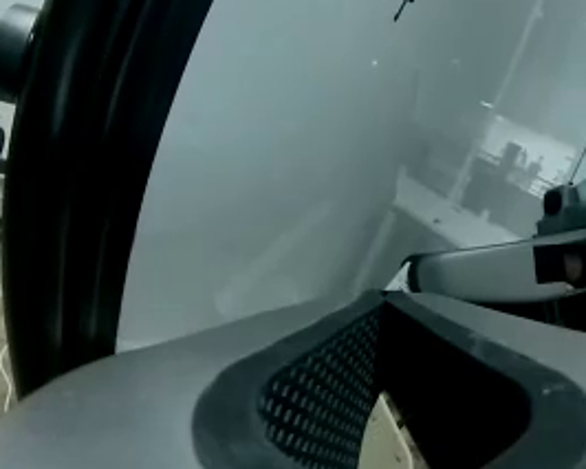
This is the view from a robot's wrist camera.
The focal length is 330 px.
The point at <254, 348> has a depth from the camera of 8 cm.
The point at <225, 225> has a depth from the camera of 14 cm.
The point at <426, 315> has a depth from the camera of 10 cm.
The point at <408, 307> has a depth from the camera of 10 cm.
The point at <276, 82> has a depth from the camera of 11 cm.
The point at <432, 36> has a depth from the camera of 13 cm.
